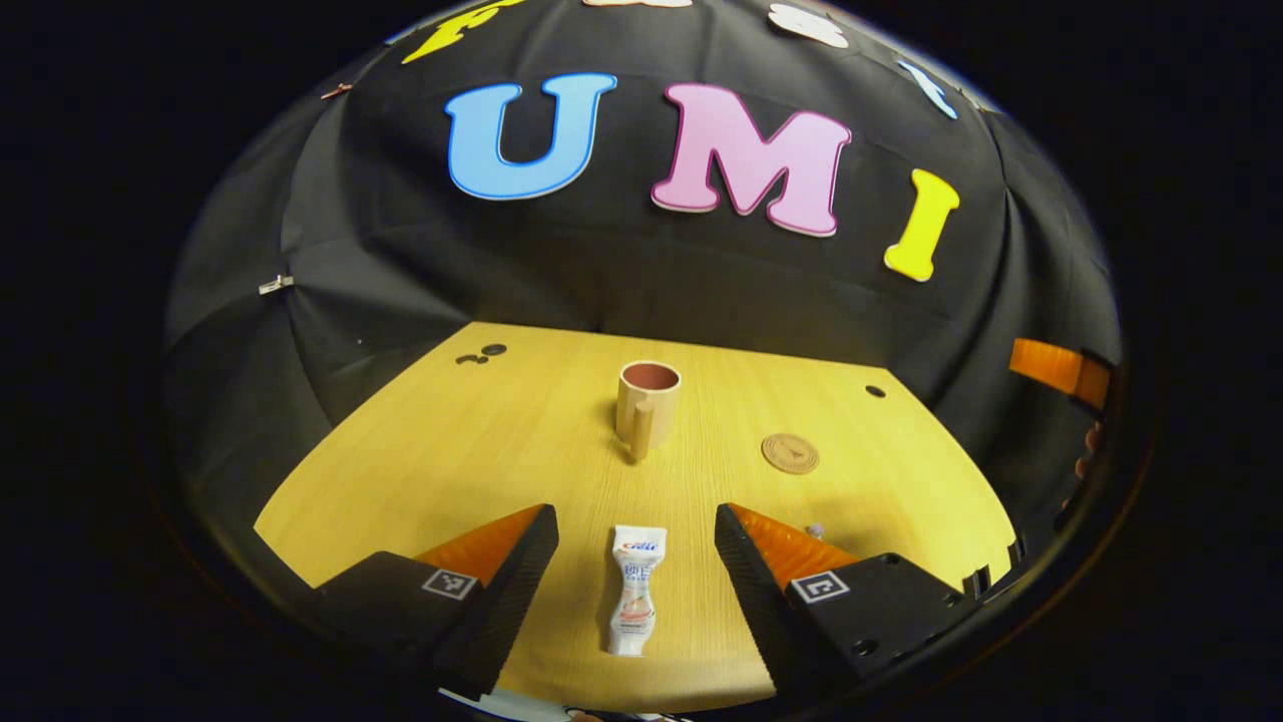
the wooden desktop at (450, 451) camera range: 35.4cm.
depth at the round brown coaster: 41.1cm.
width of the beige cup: 7.1cm.
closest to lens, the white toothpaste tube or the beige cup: The white toothpaste tube.
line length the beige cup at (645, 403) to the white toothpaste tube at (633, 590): 21.5cm.
